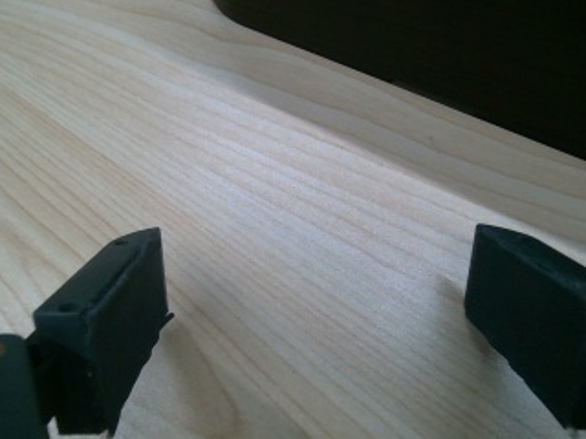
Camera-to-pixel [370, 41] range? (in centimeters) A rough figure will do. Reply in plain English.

From the viewpoint of this photo, pixel [370, 41] is 14 centimetres away.

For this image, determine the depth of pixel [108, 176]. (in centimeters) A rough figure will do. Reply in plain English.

By my estimate, pixel [108, 176] is 13 centimetres from the camera.

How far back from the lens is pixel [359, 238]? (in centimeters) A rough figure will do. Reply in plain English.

Pixel [359, 238] sits 12 centimetres from the camera.

